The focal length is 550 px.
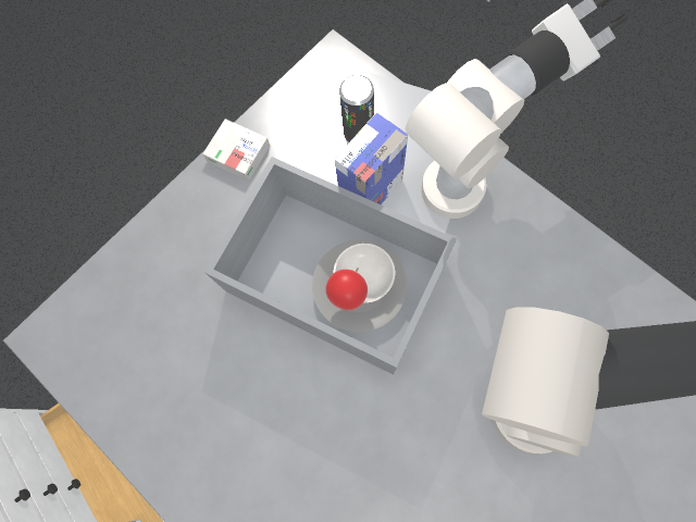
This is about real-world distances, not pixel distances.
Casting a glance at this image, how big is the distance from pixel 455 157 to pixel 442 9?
66.22 inches

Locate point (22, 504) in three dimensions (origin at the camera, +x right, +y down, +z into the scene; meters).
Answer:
(-0.759, 0.567, 1.286)

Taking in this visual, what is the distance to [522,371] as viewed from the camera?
18.47 inches

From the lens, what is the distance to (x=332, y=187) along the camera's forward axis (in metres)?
0.809

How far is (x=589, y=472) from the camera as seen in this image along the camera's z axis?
79.7 centimetres

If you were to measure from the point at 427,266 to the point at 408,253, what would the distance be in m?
0.038

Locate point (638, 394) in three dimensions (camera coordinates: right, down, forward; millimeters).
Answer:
(261, 119, 494)

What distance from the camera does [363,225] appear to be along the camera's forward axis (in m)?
0.889

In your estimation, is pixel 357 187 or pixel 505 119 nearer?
pixel 505 119

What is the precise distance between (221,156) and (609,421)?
739 mm

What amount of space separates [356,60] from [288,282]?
431mm

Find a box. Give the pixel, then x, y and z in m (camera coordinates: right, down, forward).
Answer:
[373, 160], at (0.036, -0.142, 0.777)

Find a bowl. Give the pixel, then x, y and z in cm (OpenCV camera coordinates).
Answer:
(370, 268), at (3.6, 1.1, 88.5)

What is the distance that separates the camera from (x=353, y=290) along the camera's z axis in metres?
0.792

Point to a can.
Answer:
(356, 104)

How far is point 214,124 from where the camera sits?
1990mm

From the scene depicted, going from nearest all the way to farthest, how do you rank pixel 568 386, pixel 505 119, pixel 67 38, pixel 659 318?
1. pixel 568 386
2. pixel 505 119
3. pixel 659 318
4. pixel 67 38

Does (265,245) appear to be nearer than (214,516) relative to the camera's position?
No

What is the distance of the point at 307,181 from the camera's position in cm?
82.3

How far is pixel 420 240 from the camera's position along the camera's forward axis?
32.61 inches
